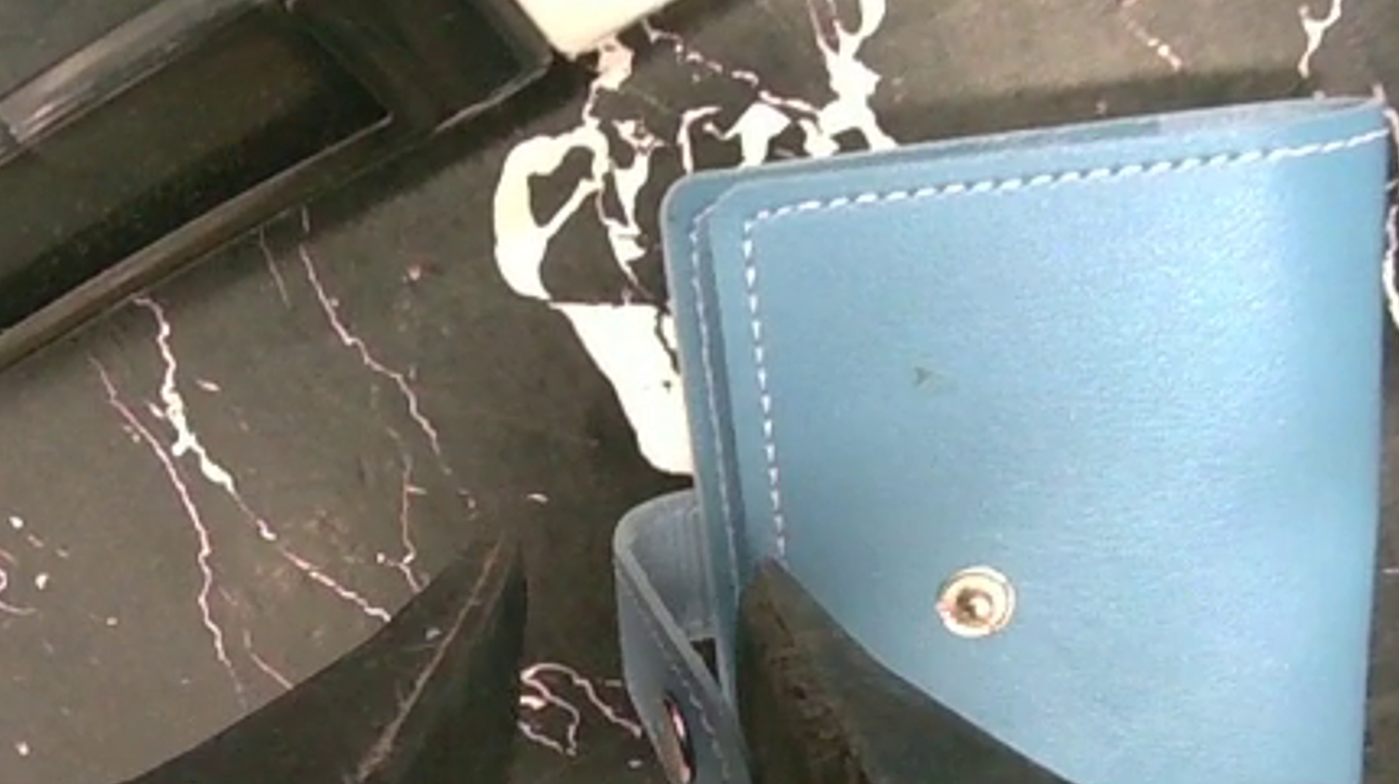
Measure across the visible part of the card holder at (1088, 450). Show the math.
True span: about 7.5 cm
Edge pixels: (714, 521), (1379, 445)
Apparent span = sqrt((1379 - 714)^2 + (521 - 445)^2) = 669 px
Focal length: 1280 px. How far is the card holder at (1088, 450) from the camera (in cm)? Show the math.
Distance from the camera = focal length * true span / apparent span = 1280 * 7.5 / 669 = 14.3 cm
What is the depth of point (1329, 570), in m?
0.143
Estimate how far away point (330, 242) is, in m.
0.162
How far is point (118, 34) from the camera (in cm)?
11.3
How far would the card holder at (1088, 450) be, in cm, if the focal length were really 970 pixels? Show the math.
Distance from the camera = focal length * true span / apparent span = 970 * 7.5 / 669 = 10.9 cm
